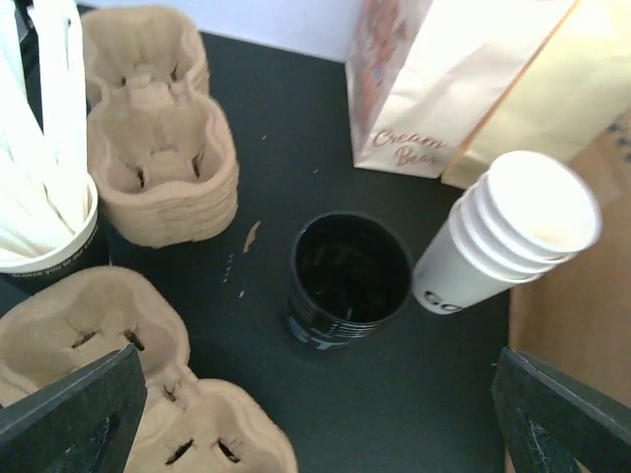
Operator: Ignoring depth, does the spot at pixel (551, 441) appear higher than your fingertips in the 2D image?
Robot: No.
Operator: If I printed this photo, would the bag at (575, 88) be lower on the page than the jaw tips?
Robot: No.
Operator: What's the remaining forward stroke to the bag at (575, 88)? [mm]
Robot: Along the gripper's pointing direction, the bag at (575, 88) lies ahead of the fingertips by 319 mm.
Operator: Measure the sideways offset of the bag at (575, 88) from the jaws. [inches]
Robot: The sideways correction needed to align the end effector with the bag at (575, 88) is 9.4 in right.
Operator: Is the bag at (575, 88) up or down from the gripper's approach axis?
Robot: For pointing at the bag at (575, 88), the required vertical shift in the gripper's frame is up.
